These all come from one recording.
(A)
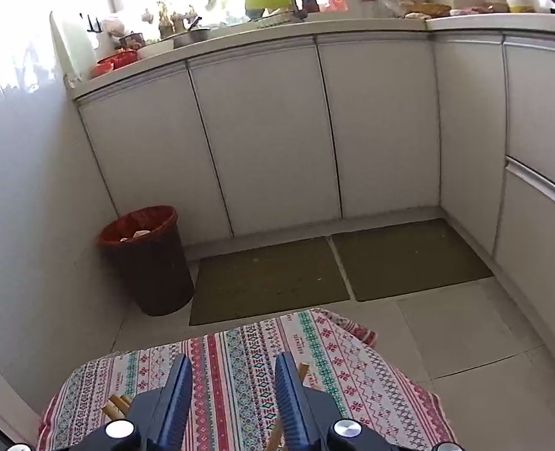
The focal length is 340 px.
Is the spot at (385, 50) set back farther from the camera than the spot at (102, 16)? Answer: nope
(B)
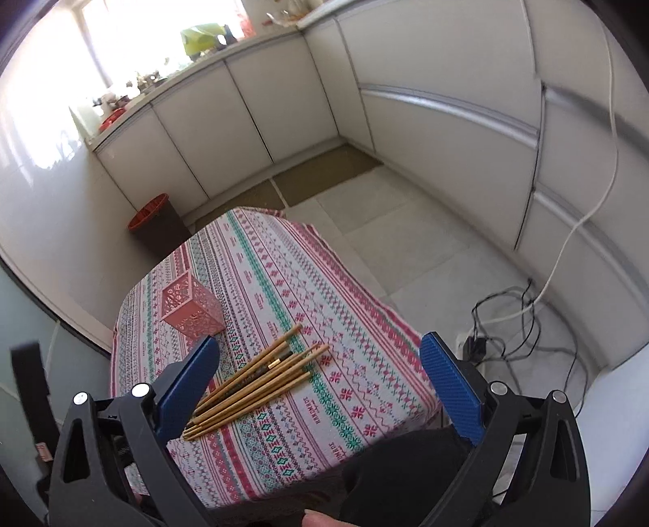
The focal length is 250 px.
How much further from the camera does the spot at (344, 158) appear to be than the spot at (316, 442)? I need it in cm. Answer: 97.5
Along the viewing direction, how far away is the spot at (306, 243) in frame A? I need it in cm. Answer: 131.5
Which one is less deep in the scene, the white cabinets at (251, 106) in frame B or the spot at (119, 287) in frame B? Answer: spot at (119, 287) in frame B
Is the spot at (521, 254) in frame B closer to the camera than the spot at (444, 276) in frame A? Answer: yep
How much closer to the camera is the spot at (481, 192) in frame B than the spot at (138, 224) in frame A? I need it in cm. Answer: 58.1
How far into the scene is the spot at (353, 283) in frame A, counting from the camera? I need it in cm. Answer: 105.4
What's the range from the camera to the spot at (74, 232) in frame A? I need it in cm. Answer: 86.7
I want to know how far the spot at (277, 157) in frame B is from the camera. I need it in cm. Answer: 125.9
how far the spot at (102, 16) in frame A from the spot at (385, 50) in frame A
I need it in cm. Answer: 123.2
